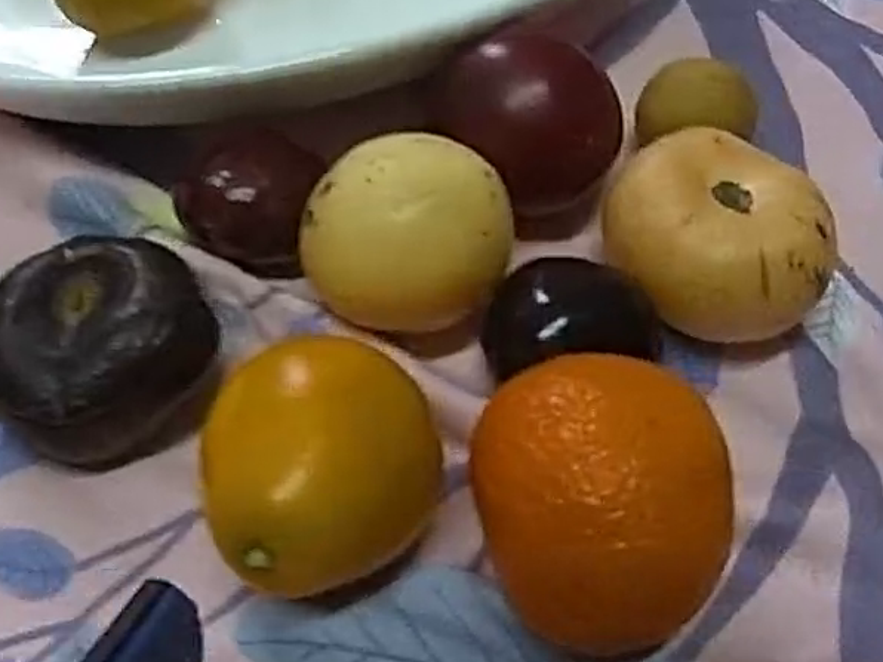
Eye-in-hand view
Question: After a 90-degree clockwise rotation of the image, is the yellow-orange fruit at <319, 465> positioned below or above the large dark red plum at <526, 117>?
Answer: Above.

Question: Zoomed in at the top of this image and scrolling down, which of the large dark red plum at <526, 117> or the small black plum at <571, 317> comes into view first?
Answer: The large dark red plum.

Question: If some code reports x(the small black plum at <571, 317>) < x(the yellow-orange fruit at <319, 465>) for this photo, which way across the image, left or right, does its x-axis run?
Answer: Left.

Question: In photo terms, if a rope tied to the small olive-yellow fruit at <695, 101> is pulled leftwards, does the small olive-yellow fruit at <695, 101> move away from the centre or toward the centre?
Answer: Toward the centre.

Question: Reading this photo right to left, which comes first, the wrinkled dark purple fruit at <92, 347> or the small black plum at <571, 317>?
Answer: The small black plum.

